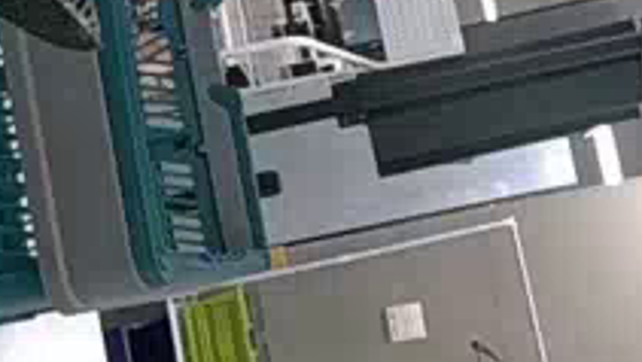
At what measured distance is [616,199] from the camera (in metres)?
2.247

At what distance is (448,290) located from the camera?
2.283 m

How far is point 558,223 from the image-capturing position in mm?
2258

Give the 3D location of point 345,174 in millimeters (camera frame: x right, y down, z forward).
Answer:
(92, -20, 2411)

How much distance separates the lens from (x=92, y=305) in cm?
33.8

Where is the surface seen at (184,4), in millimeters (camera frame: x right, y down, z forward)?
(-128, -166, 644)

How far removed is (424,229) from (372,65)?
2.864 ft

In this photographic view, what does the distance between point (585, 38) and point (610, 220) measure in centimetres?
89.8

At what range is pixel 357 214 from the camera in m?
2.391

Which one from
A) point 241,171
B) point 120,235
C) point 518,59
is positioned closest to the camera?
point 120,235

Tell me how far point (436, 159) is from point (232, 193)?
1.170 meters

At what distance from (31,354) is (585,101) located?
4.701ft

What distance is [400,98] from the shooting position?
5.289 feet

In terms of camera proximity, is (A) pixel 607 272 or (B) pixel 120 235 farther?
(A) pixel 607 272

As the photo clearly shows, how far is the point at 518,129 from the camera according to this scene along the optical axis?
1677 millimetres

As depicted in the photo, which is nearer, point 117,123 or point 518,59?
point 117,123

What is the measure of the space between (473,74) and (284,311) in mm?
1155

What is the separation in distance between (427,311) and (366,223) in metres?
0.383

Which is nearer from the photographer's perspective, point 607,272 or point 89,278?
point 89,278

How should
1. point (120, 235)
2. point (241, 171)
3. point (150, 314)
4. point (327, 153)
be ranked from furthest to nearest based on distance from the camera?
point (327, 153) > point (150, 314) > point (241, 171) > point (120, 235)

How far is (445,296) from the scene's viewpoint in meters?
2.281

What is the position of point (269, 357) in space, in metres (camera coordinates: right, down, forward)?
(-0.178, 0.617, 2.291)

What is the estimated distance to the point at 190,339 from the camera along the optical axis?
2046 millimetres
